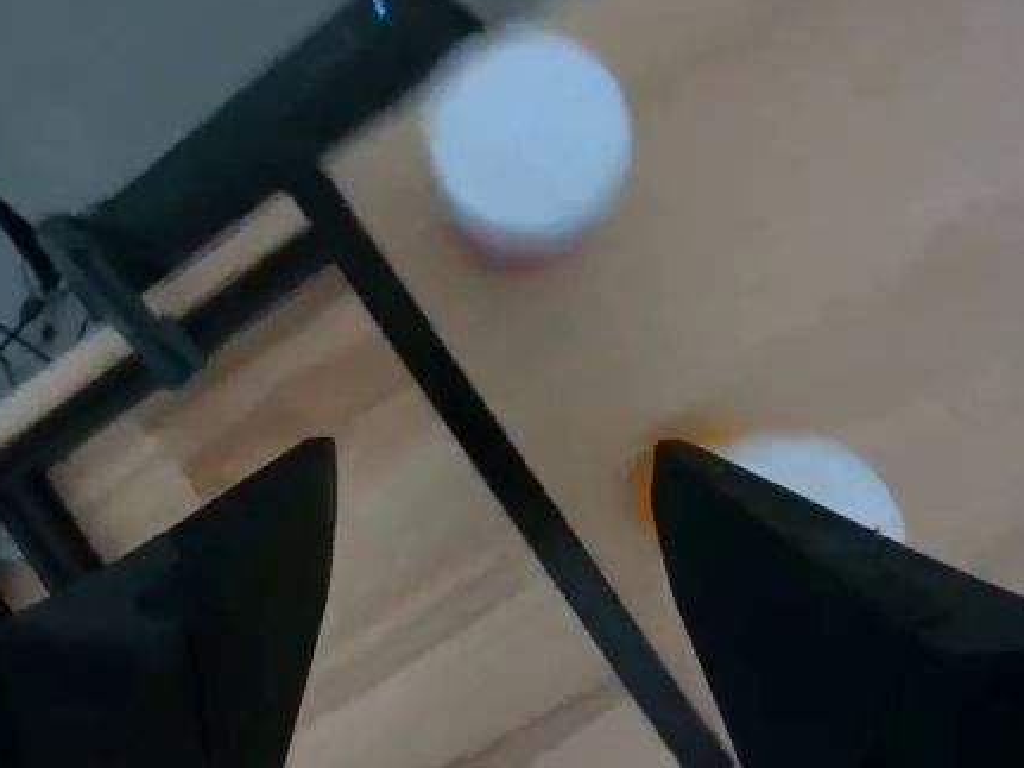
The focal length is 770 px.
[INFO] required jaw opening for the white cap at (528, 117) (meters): 0.038
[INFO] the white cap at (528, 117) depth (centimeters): 14.4
